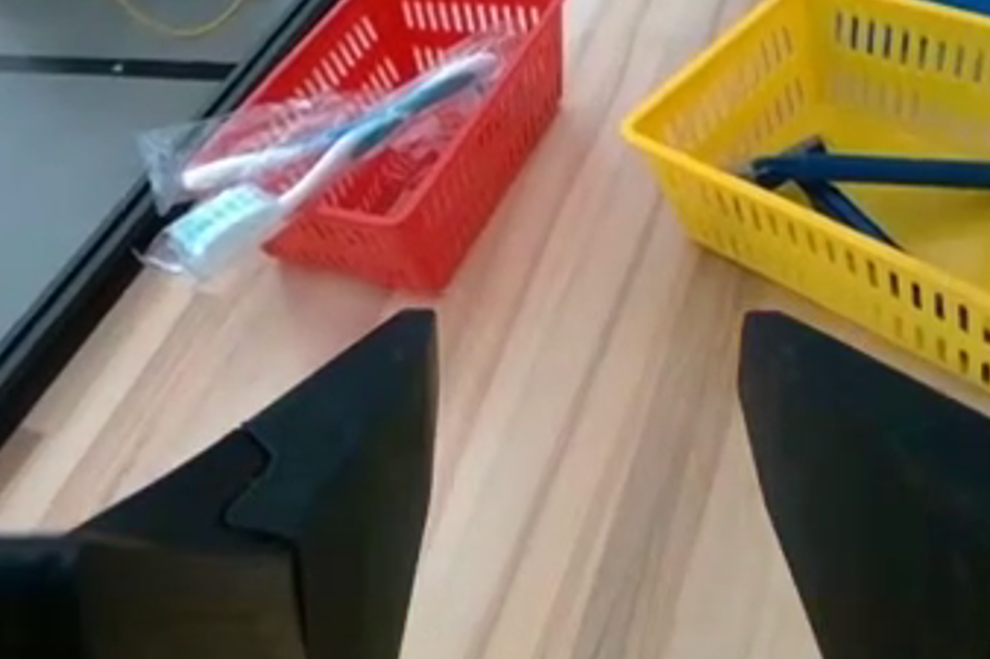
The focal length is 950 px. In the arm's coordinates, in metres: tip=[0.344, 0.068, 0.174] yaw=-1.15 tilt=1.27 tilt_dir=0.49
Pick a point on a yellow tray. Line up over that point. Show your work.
Yellow tray: at (883, 71)
Going straight down, the gripper lands: below the picture
Error right in the picture ≈ 0.105 m
Error up in the picture ≈ 0.240 m
Picture right, in the arm's axes = (cos(yaw), sin(yaw)) = (cos(-1.15), sin(-1.15)) = (0.408, -0.913)
Picture up, in the arm's axes = (-sin(yaw), cos(yaw)) = (0.913, 0.408)
Move = error right × picture right + error up × picture up = 0.105 × (0.408, -0.913) + 0.240 × (0.913, 0.408) = (0.262, 0.002) m
Target = tip + move = (0.344, 0.068) + (0.262, 0.002) = (0.606, 0.070) m
Distance to move = √(0.262² + 0.002²) = 0.262 m
Already lined up (within 0.02 m)? 0.262 ≥ 0.02, so no
